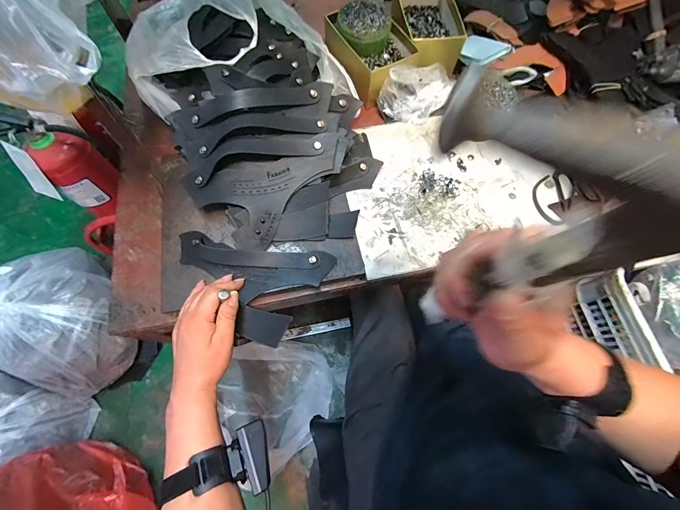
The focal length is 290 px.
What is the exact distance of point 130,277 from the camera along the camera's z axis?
45.9 centimetres

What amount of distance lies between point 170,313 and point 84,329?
531 mm

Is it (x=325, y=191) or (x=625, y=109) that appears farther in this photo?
(x=625, y=109)

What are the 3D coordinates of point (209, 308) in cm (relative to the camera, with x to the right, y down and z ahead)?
(-16.1, 6.7, 36.3)

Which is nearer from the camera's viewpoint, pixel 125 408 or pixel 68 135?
pixel 68 135

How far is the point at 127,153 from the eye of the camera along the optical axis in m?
0.534

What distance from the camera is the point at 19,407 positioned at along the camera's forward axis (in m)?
0.731

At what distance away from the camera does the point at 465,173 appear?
518mm

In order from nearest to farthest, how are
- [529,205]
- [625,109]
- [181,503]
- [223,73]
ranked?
[181,503] → [223,73] → [529,205] → [625,109]

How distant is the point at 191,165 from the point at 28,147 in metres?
0.472

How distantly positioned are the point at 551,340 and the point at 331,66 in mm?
539

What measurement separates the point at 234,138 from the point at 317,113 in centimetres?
13.3

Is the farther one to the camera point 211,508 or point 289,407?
point 289,407

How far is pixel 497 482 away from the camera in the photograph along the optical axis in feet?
1.010

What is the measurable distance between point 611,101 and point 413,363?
61.1 cm

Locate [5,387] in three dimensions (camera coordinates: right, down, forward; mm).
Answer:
(-840, 332, 739)

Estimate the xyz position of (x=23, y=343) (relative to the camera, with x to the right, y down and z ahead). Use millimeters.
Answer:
(-745, 208, 691)

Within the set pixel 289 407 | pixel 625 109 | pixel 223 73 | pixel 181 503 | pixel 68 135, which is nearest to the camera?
pixel 181 503

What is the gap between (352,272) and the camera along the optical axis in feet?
1.464

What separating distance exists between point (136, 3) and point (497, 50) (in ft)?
2.723

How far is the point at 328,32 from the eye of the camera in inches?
23.05

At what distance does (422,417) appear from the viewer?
466 mm

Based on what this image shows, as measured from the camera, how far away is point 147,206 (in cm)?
50.5
